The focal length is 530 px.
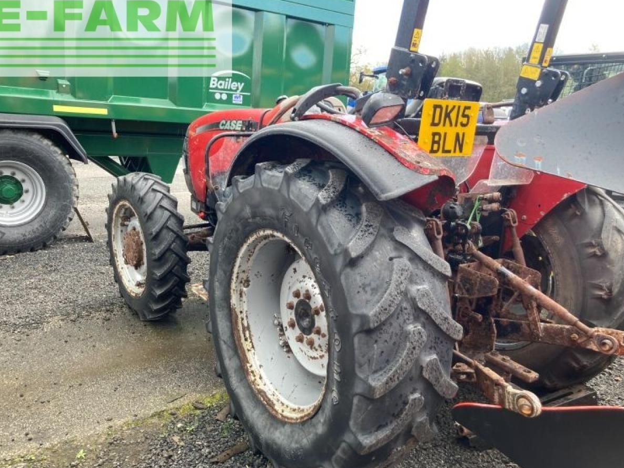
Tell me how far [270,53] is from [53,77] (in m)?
2.59

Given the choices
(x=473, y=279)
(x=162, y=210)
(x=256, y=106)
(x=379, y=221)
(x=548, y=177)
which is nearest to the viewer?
(x=379, y=221)

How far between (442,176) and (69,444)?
1894 mm

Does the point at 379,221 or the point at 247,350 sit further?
the point at 247,350

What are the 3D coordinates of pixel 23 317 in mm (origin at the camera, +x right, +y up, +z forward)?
(-1941, -563, 3577)

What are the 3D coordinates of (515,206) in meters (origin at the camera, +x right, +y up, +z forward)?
(0.92, 0.12, 2.42)

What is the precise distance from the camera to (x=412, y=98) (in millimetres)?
2028

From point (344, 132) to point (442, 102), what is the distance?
1.21 ft

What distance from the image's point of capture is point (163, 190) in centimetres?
340

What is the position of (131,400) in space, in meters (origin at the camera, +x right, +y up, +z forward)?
(-0.90, -0.83, 2.65)

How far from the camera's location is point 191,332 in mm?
3494

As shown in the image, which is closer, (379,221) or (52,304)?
(379,221)

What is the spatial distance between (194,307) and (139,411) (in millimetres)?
1455

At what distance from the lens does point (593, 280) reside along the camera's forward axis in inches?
88.8

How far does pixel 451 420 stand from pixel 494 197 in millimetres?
1062

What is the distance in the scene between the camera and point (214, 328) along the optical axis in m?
2.26

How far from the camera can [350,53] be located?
765 cm

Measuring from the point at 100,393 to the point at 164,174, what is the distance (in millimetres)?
4440

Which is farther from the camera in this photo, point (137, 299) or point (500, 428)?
point (137, 299)

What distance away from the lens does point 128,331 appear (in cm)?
345

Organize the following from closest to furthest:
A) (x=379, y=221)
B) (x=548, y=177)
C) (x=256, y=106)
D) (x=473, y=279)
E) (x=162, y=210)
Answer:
(x=379, y=221), (x=473, y=279), (x=548, y=177), (x=162, y=210), (x=256, y=106)

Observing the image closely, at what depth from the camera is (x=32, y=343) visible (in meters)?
3.22

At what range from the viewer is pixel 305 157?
89.0 inches
